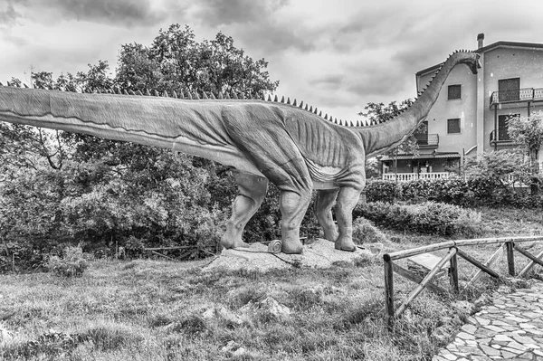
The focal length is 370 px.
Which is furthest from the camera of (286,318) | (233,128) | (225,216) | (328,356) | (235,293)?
(225,216)

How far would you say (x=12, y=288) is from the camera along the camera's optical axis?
5598 mm

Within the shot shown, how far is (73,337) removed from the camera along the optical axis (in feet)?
11.4

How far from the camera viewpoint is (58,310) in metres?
4.40

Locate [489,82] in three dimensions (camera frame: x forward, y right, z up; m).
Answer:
(22.81, 13.35, 6.00)

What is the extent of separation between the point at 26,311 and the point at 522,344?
5.23 meters

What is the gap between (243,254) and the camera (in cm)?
680

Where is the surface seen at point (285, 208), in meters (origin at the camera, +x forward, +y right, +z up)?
(6.81, 0.26, -0.51)

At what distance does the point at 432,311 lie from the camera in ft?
12.9

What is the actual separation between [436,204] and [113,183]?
34.4ft

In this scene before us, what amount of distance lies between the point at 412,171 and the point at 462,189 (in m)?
7.99

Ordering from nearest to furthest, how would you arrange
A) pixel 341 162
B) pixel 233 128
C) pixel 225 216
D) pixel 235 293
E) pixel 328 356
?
pixel 328 356 < pixel 235 293 < pixel 233 128 < pixel 341 162 < pixel 225 216

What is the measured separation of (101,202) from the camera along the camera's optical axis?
8.77 m

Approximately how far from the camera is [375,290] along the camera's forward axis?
510 centimetres

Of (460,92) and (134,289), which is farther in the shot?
(460,92)

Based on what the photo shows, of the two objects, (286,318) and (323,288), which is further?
(323,288)

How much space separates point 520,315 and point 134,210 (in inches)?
307

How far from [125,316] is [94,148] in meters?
7.11

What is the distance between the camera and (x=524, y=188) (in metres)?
16.1

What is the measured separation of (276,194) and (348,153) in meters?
3.55

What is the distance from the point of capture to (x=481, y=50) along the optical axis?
22562 millimetres

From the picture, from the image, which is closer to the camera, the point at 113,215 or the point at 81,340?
the point at 81,340

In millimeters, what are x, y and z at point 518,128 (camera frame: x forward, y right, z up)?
(17484, 11594, 2468)
